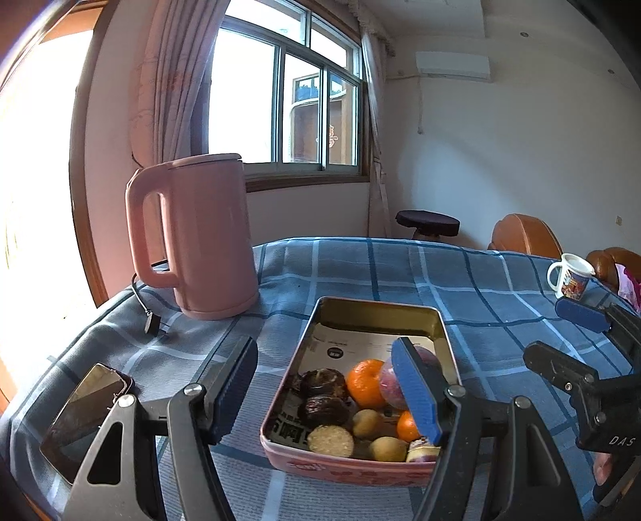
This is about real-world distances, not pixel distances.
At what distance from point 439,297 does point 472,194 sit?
2.379 metres

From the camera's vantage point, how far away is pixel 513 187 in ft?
5.969

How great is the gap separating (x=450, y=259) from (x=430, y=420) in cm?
44.9

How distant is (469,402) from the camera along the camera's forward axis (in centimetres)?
6.5

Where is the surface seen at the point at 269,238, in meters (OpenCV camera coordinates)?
(-0.318, -0.227, 1.452)

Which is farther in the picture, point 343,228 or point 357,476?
point 343,228

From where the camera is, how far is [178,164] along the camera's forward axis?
0.800ft

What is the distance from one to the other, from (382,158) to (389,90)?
84.8 cm

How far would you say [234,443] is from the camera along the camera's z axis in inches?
6.29

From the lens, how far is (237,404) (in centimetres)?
8.4

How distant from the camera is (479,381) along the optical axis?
0.217m

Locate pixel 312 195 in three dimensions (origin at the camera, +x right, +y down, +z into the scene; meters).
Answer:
(-0.073, -0.577, 1.692)

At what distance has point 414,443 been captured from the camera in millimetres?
141

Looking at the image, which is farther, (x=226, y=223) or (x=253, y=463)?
(x=226, y=223)

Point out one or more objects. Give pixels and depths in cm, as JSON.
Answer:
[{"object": "tin", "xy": [439, 321], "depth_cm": 26.2}]

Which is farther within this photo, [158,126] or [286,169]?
[286,169]

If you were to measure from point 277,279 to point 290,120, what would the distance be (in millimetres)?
1486

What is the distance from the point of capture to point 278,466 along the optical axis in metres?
0.142
